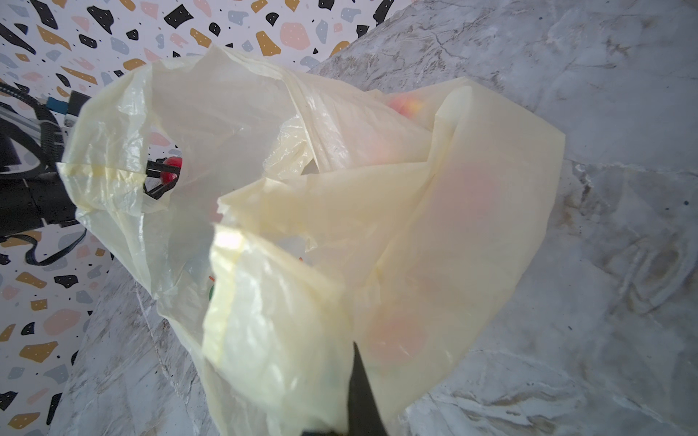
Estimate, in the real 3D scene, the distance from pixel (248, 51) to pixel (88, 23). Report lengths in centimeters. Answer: Somewhere around 29.1 cm.
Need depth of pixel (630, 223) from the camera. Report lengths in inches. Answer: Depth: 7.8 in.
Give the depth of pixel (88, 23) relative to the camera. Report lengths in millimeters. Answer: I'd say 469 mm.
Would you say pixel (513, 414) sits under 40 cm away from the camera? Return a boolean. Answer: true
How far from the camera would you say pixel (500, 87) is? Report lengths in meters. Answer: It's about 0.303 m away.
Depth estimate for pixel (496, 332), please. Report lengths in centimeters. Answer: The camera is 21.3 cm from pixel (496, 332).
